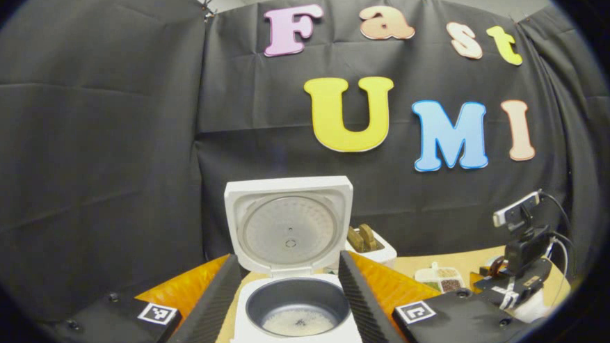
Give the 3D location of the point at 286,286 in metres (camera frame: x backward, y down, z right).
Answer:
(-0.475, 0.320, -0.040)

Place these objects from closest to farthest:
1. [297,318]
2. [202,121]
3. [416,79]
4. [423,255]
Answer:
[297,318] → [416,79] → [423,255] → [202,121]

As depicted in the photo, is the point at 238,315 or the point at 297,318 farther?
the point at 297,318

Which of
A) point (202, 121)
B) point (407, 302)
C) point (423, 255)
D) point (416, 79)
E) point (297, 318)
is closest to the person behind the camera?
point (407, 302)

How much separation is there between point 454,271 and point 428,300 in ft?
2.502

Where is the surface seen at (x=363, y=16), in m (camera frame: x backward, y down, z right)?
(-0.816, -0.860, 0.312)

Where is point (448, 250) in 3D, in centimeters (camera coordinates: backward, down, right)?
(-84.3, 44.0, 69.8)

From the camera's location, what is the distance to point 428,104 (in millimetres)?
784

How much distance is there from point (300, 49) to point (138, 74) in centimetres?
74.4

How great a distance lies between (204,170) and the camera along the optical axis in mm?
990

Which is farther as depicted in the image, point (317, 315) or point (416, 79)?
point (416, 79)

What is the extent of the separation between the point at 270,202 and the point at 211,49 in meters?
1.104

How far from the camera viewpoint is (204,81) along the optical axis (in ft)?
3.220

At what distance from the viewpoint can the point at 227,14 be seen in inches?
38.55

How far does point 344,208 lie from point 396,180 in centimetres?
50.2

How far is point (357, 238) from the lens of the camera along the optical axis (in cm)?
63.0

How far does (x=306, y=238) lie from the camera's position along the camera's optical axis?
1.589 feet

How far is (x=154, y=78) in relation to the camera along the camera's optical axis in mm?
720

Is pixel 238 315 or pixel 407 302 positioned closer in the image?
pixel 407 302

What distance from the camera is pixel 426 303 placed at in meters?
0.070

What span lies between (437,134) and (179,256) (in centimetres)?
126.0

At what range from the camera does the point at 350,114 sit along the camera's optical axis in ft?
2.850

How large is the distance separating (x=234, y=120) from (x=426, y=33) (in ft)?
3.456
